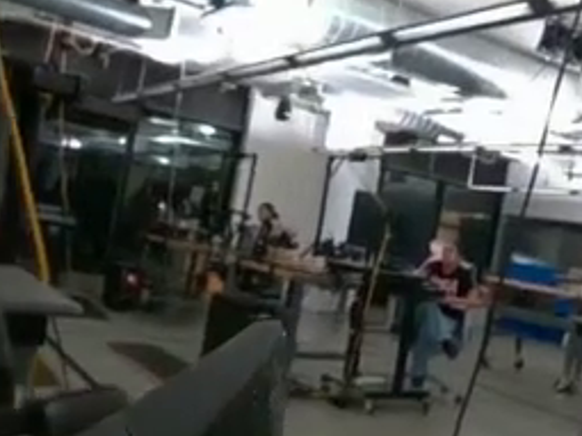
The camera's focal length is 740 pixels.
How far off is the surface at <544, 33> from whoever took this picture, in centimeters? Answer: About 459.0 centimeters
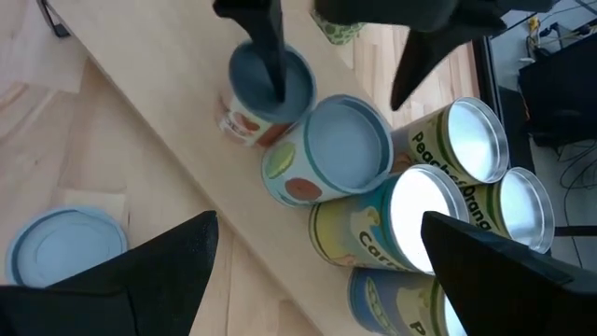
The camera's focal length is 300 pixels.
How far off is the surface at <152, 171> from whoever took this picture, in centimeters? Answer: About 25.4 centimeters
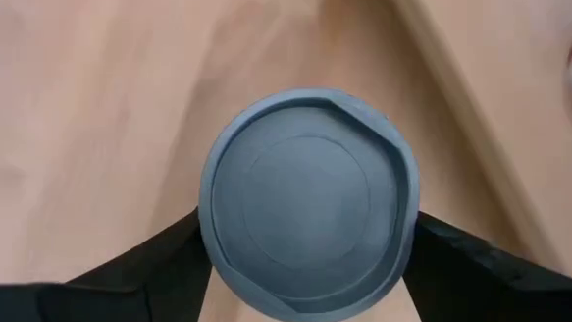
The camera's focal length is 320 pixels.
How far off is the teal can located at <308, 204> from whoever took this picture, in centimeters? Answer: About 9.4 centimeters
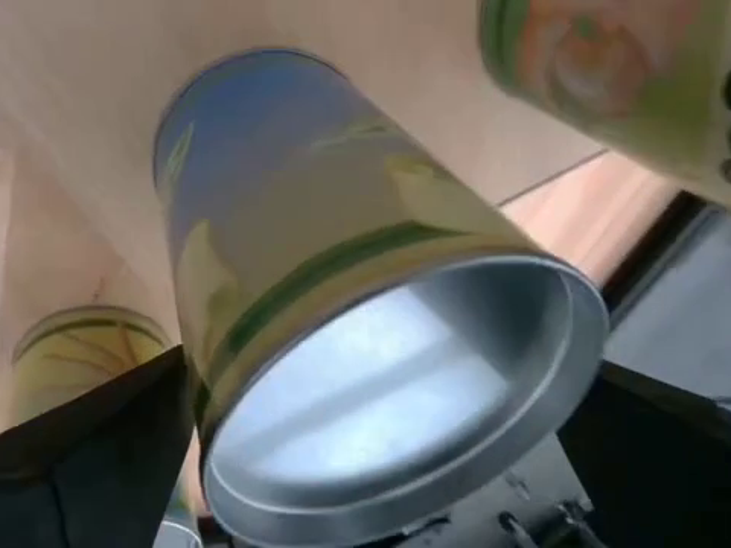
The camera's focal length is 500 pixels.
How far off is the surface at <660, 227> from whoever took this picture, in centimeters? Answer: About 32.4 centimeters
